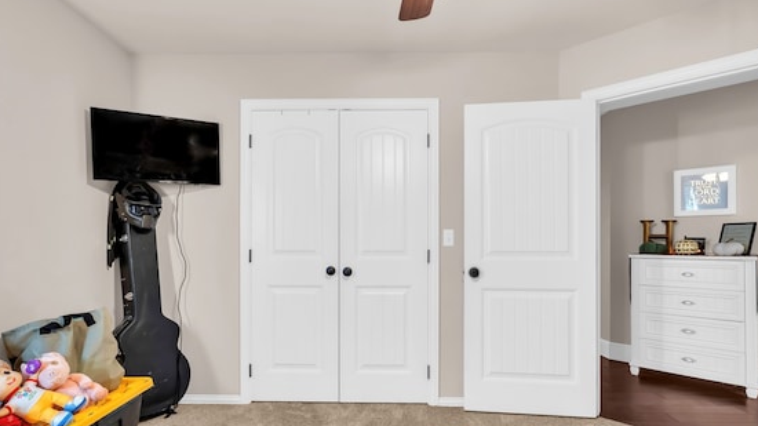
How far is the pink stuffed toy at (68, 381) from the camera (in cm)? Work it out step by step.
Edges: (36, 357), (98, 403)
True size ≈ 32.3 cm
Apparent size = sqrt((98 - 36)^2 + (403 - 357)^2) = 77 px
Focal length ≈ 420 px
Distance from the camera = focal length * true size / apparent size = 420 * 32.3 / 77 = 176.2 cm
